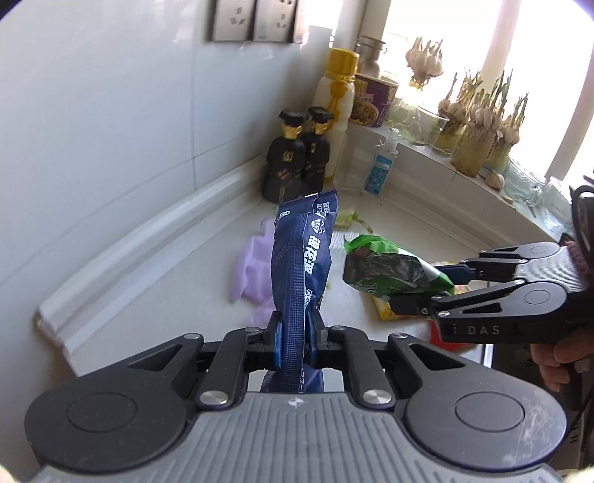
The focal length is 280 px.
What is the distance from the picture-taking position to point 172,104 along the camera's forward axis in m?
0.234

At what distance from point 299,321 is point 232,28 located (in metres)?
0.301

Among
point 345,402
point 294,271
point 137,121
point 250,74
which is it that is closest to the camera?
point 345,402

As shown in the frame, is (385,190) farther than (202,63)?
Yes

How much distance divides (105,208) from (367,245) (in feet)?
0.809

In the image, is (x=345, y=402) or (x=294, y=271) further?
(x=294, y=271)

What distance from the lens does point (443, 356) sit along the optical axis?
72mm

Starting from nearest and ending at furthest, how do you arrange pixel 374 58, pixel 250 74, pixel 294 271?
pixel 294 271 < pixel 250 74 < pixel 374 58

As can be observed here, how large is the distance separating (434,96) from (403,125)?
0.302 feet

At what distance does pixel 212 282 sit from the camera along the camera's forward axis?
31.9 centimetres

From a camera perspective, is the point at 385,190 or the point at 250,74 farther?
the point at 385,190

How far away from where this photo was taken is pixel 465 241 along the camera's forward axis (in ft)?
1.521

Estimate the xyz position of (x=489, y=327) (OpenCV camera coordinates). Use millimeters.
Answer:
(113, 46, 124)

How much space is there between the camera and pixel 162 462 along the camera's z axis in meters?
0.036

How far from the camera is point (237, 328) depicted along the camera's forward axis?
11.15 inches

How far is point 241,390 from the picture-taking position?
0.063 meters

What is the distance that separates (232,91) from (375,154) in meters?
0.281

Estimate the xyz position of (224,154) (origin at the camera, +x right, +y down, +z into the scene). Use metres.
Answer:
(-0.095, -0.129, 0.352)

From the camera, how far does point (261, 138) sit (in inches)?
15.95

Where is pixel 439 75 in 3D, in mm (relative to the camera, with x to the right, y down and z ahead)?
(273, -326, 386)

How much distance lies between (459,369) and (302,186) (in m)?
0.422

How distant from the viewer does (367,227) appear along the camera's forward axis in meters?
0.442

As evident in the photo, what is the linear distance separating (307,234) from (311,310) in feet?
0.126
